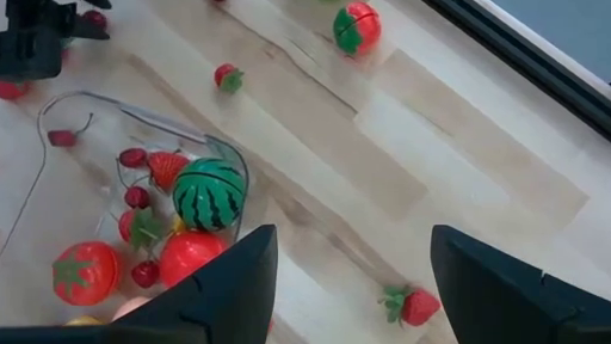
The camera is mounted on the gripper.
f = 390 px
the striped green melon at (x=209, y=192) camera range = 313 millimeters
the strawberry at (x=412, y=306) distance from viewpoint = 314 millimeters
the point at (x=39, y=18) vs the point at (x=152, y=93) nearer = The point at (x=39, y=18)
camera depth of the point at (x=136, y=226) = 348 millimeters
